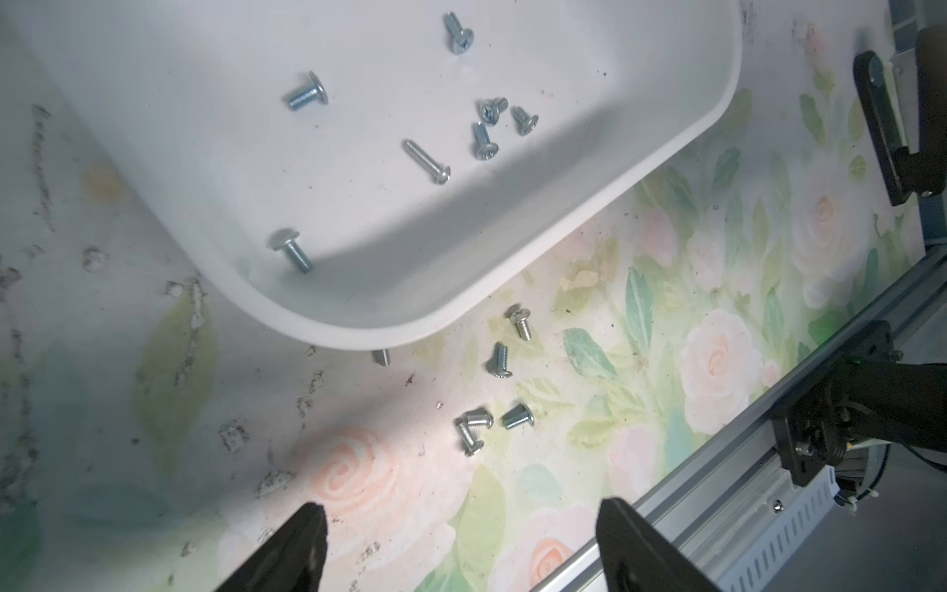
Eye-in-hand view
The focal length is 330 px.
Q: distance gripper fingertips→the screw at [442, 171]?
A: Looks like 0.134 meters.
